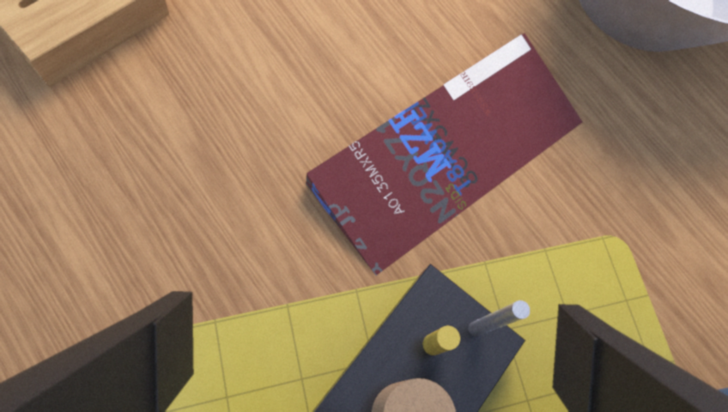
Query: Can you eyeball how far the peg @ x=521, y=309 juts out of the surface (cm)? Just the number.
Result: 4.8
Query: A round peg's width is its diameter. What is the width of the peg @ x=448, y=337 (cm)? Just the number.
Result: 0.8
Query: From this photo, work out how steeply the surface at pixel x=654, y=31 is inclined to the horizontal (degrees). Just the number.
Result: 63
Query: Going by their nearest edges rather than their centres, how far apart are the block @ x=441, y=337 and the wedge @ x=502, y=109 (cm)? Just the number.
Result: 1.1
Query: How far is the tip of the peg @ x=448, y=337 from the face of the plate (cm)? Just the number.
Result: 2.3
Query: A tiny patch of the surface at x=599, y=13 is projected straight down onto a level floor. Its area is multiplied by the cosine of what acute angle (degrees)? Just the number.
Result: 61
